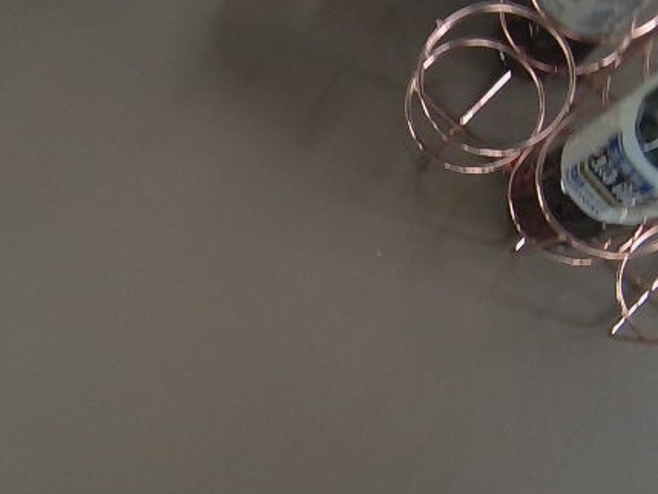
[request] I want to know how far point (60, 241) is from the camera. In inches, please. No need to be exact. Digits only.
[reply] 21
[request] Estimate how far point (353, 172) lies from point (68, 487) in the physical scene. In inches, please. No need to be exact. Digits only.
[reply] 13
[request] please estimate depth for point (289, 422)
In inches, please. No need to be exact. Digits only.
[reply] 21
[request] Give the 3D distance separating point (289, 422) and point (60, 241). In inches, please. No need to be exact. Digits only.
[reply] 9
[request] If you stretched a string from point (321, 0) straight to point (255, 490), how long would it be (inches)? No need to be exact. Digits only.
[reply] 15
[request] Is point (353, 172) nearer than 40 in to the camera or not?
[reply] yes
